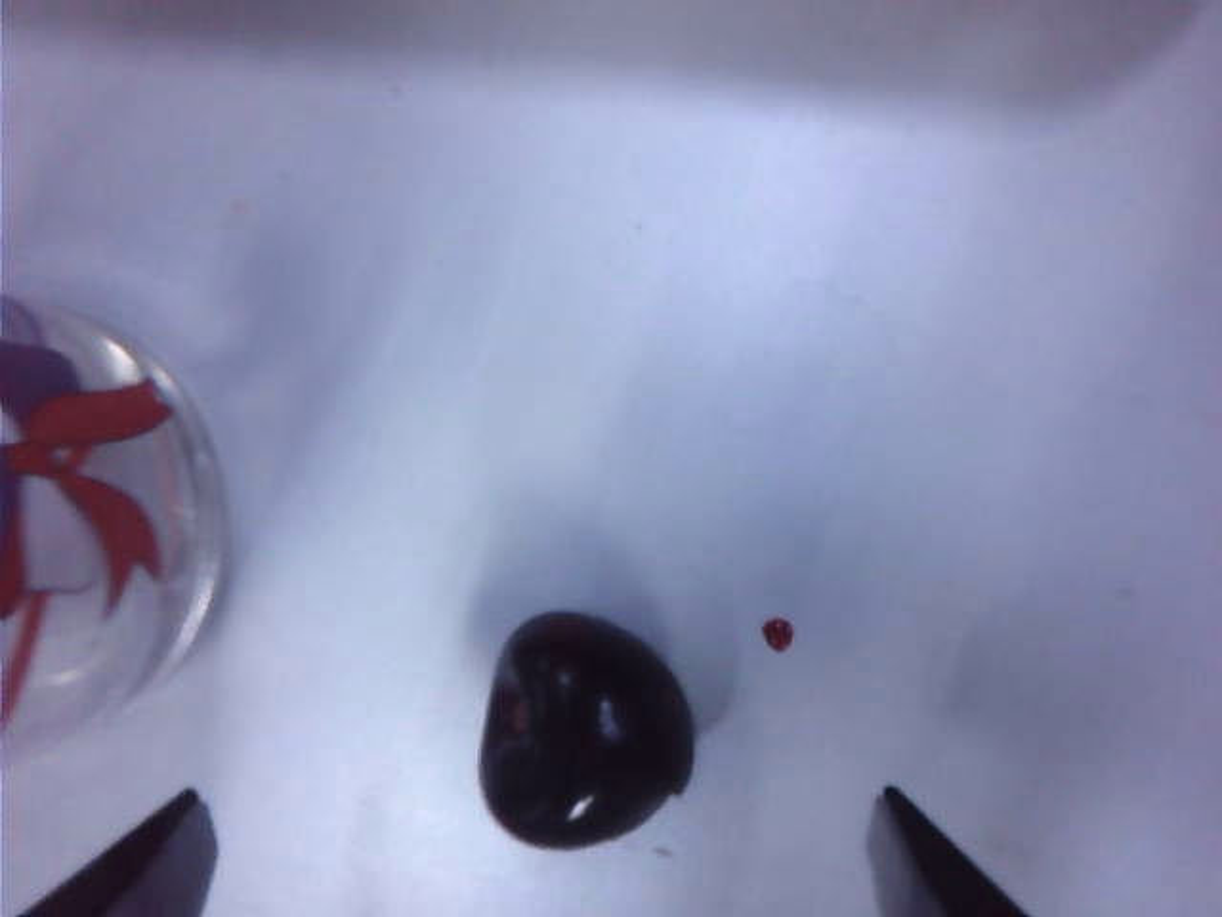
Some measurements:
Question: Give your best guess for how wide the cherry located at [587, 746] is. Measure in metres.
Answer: 0.028 metres

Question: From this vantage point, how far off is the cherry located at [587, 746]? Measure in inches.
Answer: 4.4 inches

